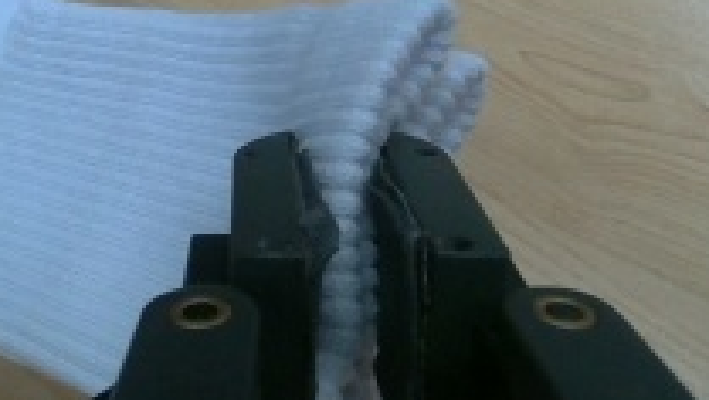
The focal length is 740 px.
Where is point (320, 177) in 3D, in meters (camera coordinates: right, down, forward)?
(-0.005, -0.003, 0.098)

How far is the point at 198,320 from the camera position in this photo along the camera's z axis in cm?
7.1

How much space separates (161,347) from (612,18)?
20.1 centimetres

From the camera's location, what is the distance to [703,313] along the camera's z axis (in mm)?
186

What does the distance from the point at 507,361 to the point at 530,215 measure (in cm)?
13.0

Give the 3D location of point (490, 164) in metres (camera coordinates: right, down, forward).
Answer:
(0.036, -0.010, 0.206)

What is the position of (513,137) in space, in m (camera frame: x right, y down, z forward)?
(0.043, -0.018, 0.209)

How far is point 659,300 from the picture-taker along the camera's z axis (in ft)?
0.616

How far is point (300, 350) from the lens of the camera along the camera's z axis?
77 mm

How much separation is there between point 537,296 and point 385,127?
3.6cm

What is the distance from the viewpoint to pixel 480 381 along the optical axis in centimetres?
7.8

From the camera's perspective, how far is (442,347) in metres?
0.077

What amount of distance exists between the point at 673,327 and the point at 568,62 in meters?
0.080

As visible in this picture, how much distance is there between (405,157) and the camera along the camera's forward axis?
0.314 ft

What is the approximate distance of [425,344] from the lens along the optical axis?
3.03 inches

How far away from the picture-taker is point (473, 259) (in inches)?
2.98

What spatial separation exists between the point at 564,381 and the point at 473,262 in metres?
0.016
